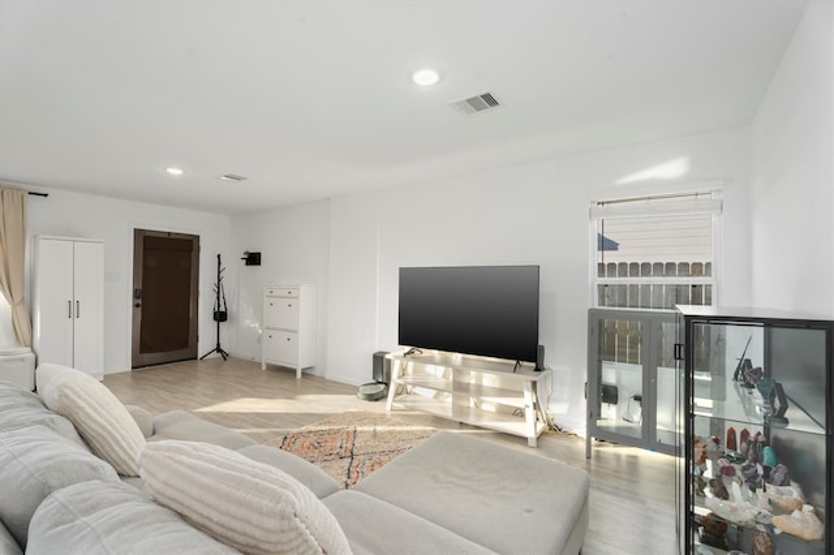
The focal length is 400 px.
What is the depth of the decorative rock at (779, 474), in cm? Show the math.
Endpoints: (766, 475), (789, 475)
Actual size ~ 9.2 cm
Size in the image = 789 - 766 = 23 px
Distance from the camera = focal length * actual size / size in the image = 400 * 9.2 / 23 = 160.0 cm
